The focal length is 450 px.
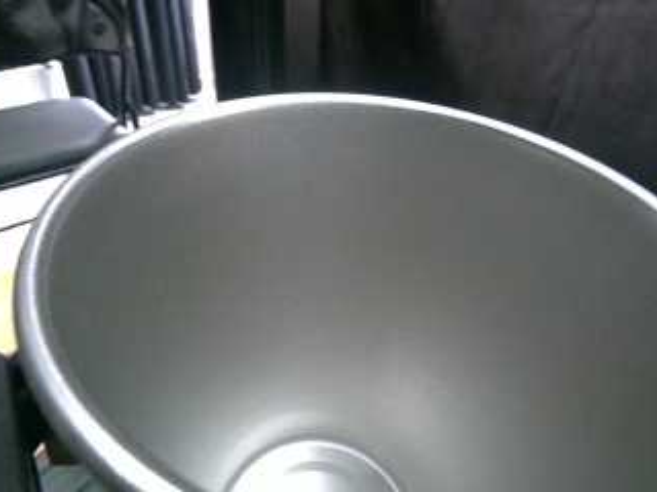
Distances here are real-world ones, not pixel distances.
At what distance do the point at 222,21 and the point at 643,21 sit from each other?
1006 millimetres

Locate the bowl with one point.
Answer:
(387, 308)

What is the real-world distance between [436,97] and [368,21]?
312 millimetres

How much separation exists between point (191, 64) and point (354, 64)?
1217 millimetres

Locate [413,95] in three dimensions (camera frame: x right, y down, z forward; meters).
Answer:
(0.248, -0.441, 1.314)

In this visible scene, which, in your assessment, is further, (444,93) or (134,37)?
(134,37)

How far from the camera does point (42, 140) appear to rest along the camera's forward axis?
959 millimetres

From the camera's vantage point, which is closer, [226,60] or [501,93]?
[501,93]

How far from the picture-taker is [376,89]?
54.77 inches

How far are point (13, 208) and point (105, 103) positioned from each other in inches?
29.75

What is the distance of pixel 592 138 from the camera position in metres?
1.050

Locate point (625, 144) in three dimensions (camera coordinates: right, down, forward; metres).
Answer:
(0.655, -0.225, 1.009)

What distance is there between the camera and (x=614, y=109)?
1.000m

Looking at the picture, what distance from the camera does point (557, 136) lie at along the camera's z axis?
1.100 meters

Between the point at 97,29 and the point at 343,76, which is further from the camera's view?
the point at 343,76

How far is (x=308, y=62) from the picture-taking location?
4.818 ft

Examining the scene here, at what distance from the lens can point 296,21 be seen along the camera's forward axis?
137.1 cm

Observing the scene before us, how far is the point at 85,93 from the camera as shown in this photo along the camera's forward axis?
188.3cm
